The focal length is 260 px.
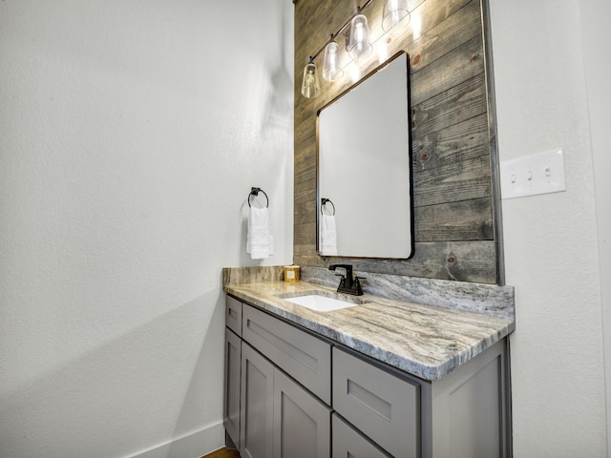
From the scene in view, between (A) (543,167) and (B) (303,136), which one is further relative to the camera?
(B) (303,136)

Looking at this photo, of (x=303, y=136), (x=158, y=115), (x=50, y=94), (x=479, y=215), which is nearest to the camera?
(x=479, y=215)

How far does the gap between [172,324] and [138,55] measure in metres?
1.38

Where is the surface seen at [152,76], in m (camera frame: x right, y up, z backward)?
(-0.79, 0.79, -1.34)

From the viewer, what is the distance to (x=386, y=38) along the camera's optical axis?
122cm

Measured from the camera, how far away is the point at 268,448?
99 centimetres

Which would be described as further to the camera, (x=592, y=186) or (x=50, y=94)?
(x=50, y=94)

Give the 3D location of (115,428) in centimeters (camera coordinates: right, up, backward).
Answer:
(-86, -90, -116)

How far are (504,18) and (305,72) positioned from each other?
1.01m

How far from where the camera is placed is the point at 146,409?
4.05 ft

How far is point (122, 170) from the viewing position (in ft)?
4.04

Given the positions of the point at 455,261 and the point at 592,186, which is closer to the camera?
the point at 592,186

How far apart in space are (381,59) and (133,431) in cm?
211

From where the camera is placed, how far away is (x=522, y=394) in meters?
0.75

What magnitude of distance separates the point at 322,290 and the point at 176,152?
1069mm

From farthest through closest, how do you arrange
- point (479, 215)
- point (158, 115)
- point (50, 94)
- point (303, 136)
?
point (303, 136) → point (158, 115) → point (50, 94) → point (479, 215)

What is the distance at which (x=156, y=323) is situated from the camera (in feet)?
4.20

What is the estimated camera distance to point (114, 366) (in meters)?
1.17

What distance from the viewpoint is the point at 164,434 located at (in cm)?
127

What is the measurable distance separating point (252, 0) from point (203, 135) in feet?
3.39

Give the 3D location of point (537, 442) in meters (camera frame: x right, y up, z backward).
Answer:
(0.64, -0.59, -0.71)

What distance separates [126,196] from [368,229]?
118 cm

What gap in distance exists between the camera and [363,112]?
1324 millimetres
